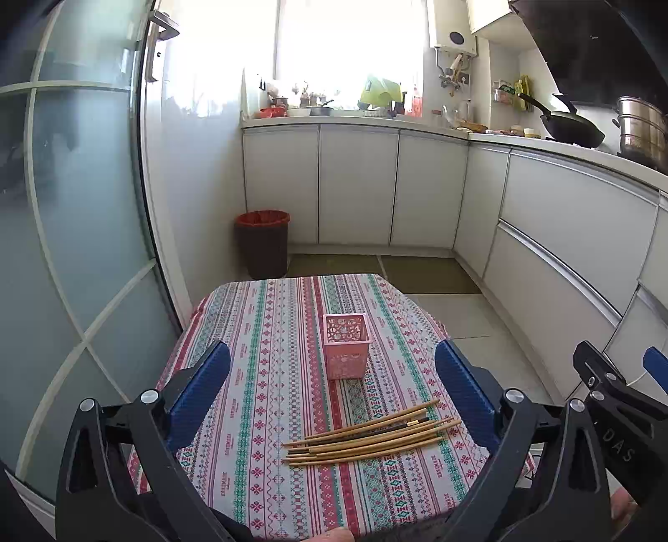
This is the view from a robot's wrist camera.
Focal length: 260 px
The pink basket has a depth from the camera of 470 millimetres.
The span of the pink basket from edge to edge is 72 millimetres.
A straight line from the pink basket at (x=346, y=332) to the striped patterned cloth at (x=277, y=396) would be 175 millimetres long.
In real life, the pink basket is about 120 millimetres long.
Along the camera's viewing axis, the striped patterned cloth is 407 millimetres out.
